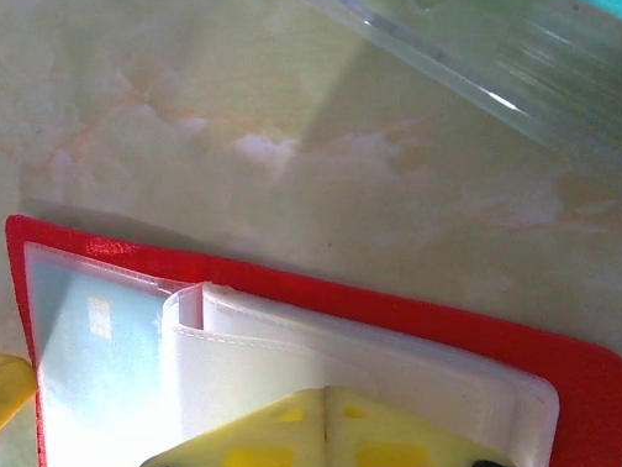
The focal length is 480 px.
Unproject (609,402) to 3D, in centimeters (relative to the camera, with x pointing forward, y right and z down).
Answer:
(7.7, 4.8, 2.7)

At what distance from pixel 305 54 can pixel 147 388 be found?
0.092 metres

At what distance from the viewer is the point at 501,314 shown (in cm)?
8.4

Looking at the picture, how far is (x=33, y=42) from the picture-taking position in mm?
130

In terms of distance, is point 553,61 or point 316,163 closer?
point 553,61

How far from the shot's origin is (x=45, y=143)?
5.33 inches

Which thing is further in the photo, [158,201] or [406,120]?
[158,201]

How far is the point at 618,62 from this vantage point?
0.226ft

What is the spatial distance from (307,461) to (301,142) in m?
0.058

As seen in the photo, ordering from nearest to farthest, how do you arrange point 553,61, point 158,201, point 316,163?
point 553,61 < point 316,163 < point 158,201

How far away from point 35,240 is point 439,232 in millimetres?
116

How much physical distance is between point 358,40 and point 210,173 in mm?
44

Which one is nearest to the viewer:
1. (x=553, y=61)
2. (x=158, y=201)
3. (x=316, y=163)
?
(x=553, y=61)

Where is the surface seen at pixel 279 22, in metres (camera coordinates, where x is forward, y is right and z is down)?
(0.094, -0.006, -0.042)

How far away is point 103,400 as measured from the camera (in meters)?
0.138

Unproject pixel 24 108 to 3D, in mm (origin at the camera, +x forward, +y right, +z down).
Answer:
(137, -82, -36)

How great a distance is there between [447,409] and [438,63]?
0.201 ft

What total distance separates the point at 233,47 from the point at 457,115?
0.160 feet

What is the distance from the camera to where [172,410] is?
0.122 metres

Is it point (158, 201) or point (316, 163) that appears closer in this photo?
point (316, 163)

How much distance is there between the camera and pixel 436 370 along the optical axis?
8.7 centimetres

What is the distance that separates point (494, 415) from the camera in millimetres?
83

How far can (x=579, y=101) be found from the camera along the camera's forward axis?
0.072 meters
